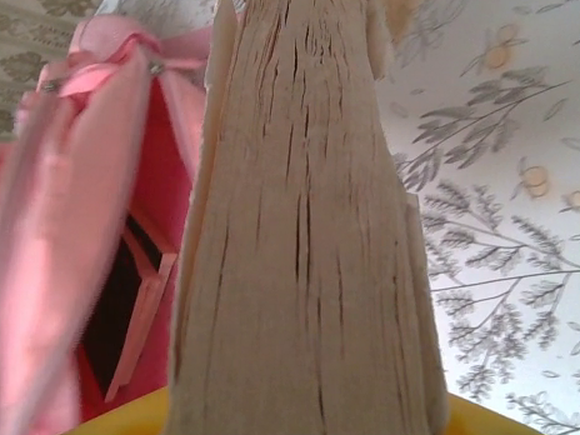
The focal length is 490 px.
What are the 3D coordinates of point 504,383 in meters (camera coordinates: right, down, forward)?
(0.098, 0.075, 0.225)

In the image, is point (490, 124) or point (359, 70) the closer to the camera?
point (359, 70)

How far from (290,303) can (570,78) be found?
201 mm

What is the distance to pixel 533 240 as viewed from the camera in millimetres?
217

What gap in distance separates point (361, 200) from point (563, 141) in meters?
0.177

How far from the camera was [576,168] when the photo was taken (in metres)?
0.205

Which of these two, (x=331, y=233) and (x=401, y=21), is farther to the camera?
(x=401, y=21)

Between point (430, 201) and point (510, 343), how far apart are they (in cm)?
7.7

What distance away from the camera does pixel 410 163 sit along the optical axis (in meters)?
0.261

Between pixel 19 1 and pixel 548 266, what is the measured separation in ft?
2.015

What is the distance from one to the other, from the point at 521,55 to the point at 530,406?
0.157m

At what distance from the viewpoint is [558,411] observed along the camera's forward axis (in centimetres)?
20.9

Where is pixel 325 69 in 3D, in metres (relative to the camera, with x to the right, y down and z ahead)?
(0.006, -0.025, 0.083)

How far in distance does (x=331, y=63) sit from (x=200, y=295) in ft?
0.152

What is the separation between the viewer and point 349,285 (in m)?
0.064

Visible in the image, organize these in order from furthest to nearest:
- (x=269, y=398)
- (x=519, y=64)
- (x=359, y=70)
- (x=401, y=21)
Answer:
1. (x=401, y=21)
2. (x=519, y=64)
3. (x=359, y=70)
4. (x=269, y=398)

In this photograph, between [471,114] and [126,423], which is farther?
[471,114]

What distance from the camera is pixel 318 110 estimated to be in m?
0.078

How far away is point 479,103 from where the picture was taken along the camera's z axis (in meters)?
0.235

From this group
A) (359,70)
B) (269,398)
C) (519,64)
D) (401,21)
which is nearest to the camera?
(269,398)

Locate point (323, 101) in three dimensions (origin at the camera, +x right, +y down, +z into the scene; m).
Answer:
(0.005, -0.019, 0.079)

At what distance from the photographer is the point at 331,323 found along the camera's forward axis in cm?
6.1

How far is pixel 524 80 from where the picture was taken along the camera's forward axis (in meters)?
0.220
